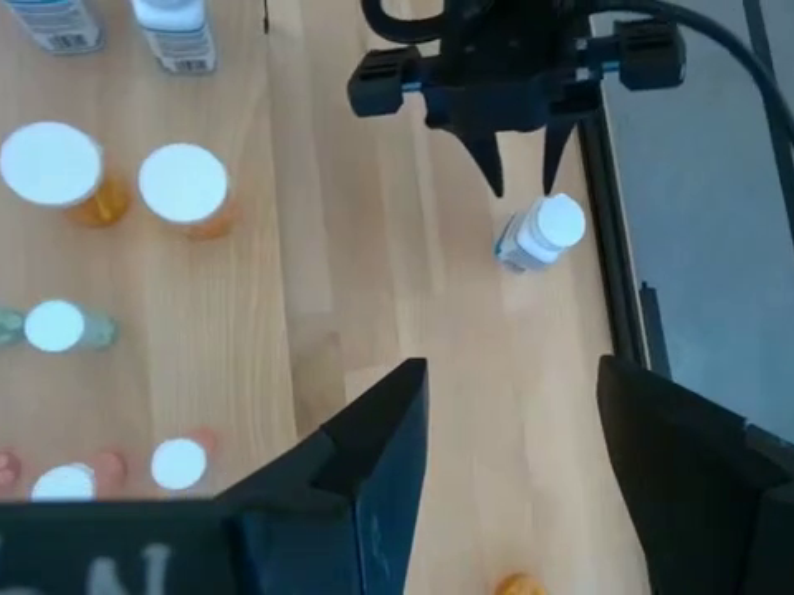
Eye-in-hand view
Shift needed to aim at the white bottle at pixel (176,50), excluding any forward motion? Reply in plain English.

About 19.1 centimeters left and 8.4 centimeters up.

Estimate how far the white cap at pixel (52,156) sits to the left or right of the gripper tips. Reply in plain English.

Probably 22.6 centimeters left.

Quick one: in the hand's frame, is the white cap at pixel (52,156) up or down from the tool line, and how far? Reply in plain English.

Roughly 2.7 centimeters up.

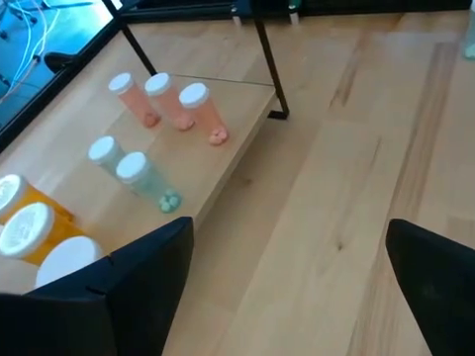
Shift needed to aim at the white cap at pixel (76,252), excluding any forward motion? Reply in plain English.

About 13.3 centimeters left and 6.2 centimeters down.

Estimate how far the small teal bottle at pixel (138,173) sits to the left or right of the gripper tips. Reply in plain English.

Probably 10.6 centimeters left.

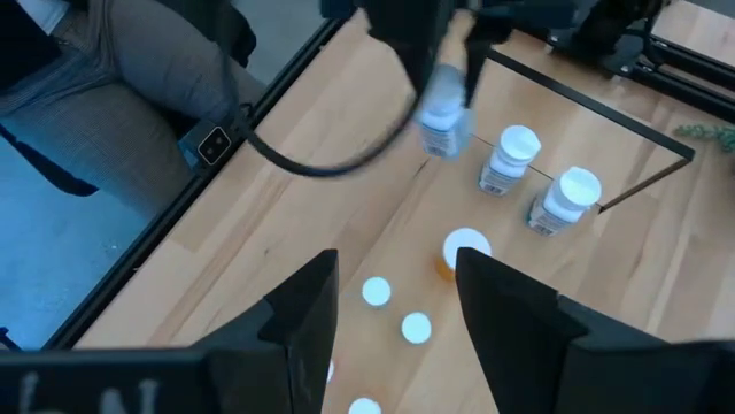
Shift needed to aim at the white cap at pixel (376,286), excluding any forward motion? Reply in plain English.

About 0.1 centimeters left and 13.5 centimeters down.

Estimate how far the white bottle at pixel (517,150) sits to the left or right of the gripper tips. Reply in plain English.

Probably 13.8 centimeters right.

